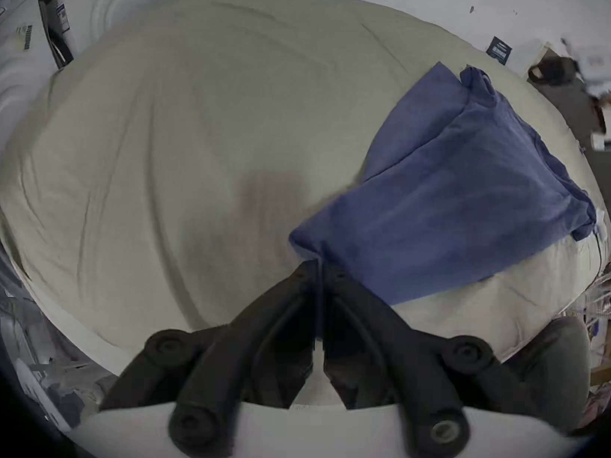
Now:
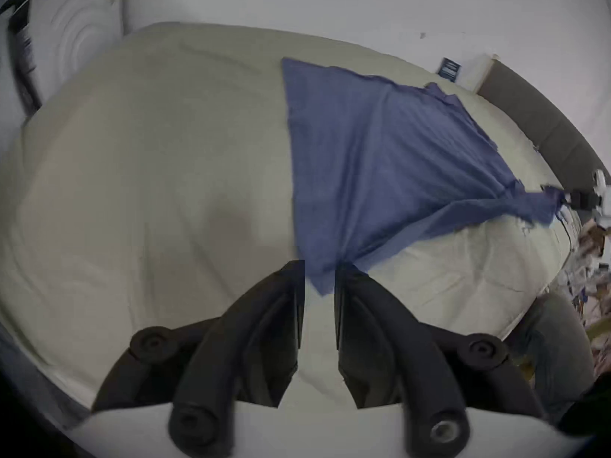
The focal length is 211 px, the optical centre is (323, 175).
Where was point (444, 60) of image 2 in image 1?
[495, 39]
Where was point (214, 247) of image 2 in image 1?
[172, 163]
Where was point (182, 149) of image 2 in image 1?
[179, 79]
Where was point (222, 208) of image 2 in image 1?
[193, 129]
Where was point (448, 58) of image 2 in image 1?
[499, 39]
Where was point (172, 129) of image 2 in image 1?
[176, 65]
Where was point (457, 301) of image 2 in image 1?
[456, 297]
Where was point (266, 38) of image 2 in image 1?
out of view
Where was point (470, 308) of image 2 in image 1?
[471, 312]
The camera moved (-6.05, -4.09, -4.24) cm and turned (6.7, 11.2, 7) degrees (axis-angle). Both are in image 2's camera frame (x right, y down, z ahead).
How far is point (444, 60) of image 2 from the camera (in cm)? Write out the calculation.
Match in image 1: (495, 39)
Lens distortion: too large to triangulate
Estimated depth ≈ 105.9 cm
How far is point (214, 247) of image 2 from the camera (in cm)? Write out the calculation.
Match in image 1: (172, 163)
Lens distortion: too large to triangulate
Estimated depth ≈ 16.8 cm
